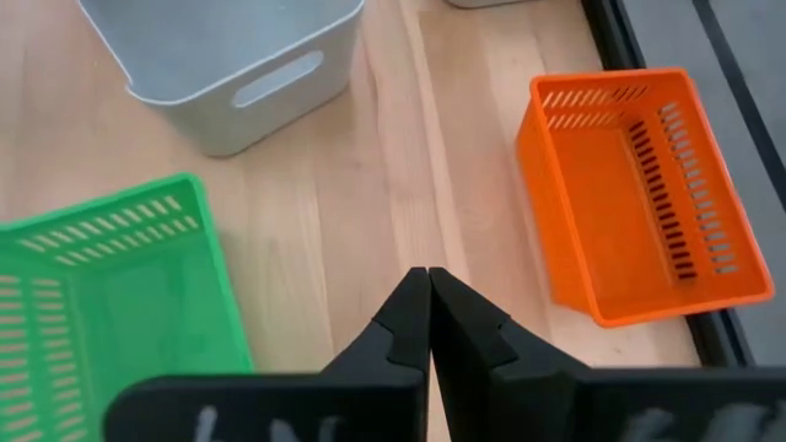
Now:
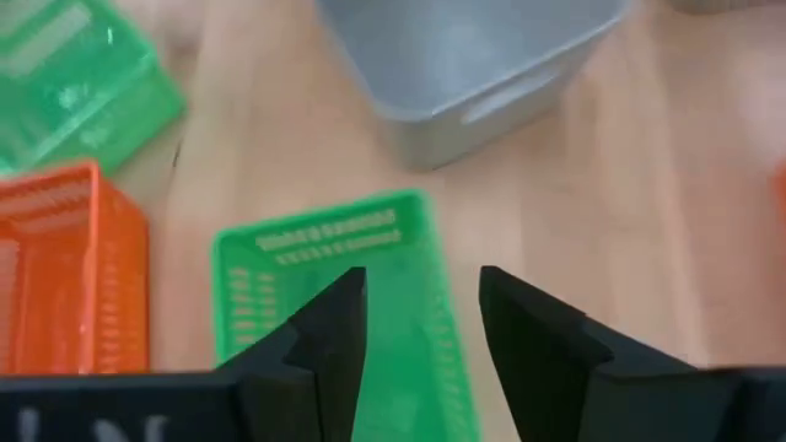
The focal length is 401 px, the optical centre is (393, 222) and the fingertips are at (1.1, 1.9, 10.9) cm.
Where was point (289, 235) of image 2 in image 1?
[60, 232]
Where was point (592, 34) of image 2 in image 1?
[335, 24]
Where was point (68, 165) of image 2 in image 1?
out of view
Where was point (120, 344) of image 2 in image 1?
out of view
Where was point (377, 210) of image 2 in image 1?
[153, 198]
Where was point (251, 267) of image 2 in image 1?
[18, 272]
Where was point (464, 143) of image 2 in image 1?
[254, 127]
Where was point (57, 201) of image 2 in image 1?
out of view
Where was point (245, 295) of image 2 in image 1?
[14, 303]
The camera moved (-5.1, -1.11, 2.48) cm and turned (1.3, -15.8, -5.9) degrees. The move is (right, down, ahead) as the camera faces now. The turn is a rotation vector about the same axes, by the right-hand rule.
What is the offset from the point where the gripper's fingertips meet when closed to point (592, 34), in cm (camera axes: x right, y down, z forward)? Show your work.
Same point in image 1: (335, 24)
Lens distortion: small
Corrected for the turn = (335, 24) rotated by (-1.3, 15.8, 5.9) degrees = (466, 35)
Parallax in x = 466 - 592 = -126 px
Pixels from centre = 466 - 393 = 73 px
Depth = (focal length * move right - pixels from centre * move ahead) / parallax = (401 * (-5.1) - 73 * 2.48) / (-126) = (-2045.1 - 181.04) / (-126) = -2226.14 / (-126) = 17.7 cm
Right of the camera: about 8.9 cm
Down from the camera: about -8.4 cm
Offset = (right, down, depth) - fingertips = (8.9, -8.4, 17.7) - (1.1, 1.9, 10.9) = (7.8, -10.3, 6.8) cm
Would the fingertips close on that exact spot? no
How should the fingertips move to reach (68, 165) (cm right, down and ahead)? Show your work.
Same point in image 1: out of view, so can't triangulate
Estimated depth: about 21.8 cm
Right of the camera: about -18.0 cm
Down from the camera: about -3.2 cm
Offset = (right, down, depth) - fingertips = (-18.0, -3.2, 21.8) - (1.1, 1.9, 10.9) = (-19.1, -5.1, 10.9) cm
Would the fingertips close on that exact spot? no
